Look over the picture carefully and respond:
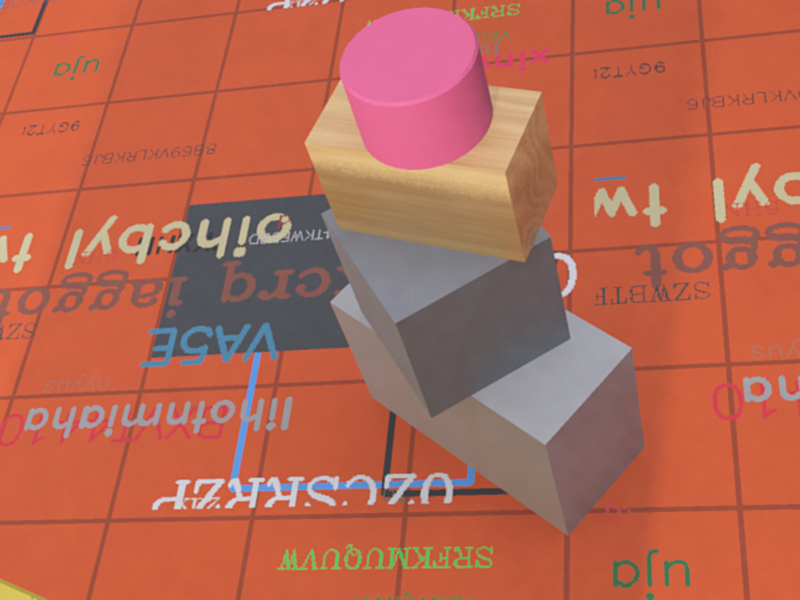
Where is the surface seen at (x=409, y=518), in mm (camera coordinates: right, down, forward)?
(3, 68, 383)

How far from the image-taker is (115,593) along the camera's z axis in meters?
0.391

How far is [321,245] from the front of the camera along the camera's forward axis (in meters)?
0.460

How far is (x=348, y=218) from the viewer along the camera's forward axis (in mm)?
322

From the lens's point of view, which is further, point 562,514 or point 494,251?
point 562,514

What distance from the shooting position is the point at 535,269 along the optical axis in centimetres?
31.6

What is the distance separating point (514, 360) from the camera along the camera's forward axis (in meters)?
0.339

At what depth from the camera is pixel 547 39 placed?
1.641 ft

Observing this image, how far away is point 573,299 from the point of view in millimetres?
420

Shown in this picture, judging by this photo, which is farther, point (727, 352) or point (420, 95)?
point (727, 352)

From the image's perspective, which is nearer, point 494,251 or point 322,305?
point 494,251

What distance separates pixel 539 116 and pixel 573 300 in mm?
133

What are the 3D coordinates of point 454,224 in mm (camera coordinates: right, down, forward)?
(13, -19, 306)

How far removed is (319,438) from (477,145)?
152 mm

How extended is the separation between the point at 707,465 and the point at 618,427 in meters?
0.035

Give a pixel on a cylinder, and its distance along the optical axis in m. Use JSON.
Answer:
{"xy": [417, 88], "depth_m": 0.272}

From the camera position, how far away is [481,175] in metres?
0.286

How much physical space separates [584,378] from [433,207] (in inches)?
2.72
